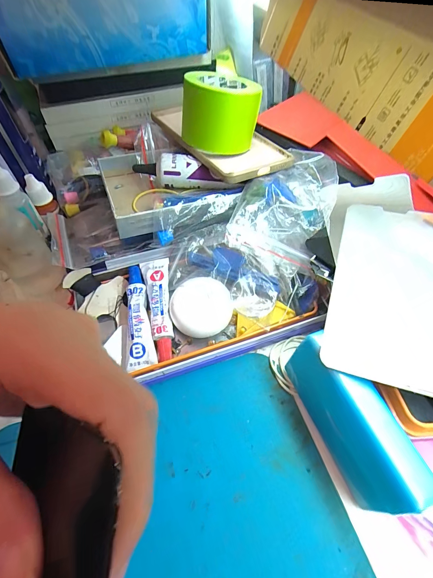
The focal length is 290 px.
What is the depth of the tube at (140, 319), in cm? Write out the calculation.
Opposite edges: (138, 266), (139, 369)
Actual span ≈ 7.8 cm
Span in pixels = √((139 − 138)² + (369 − 266)²) = 103 px
Depth = focal length × actual span ÷ span in pixels = 290 × 7.8 ÷ 103 = 22.0 cm
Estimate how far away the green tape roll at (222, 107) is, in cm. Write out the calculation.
Opposite edges: (218, 68), (218, 155)
Actual span ≈ 7.8 cm
Span in pixels = 155 − 68 = 87 px
Depth = focal length × actual span ÷ span in pixels = 290 × 7.8 ÷ 87 = 26.0 cm
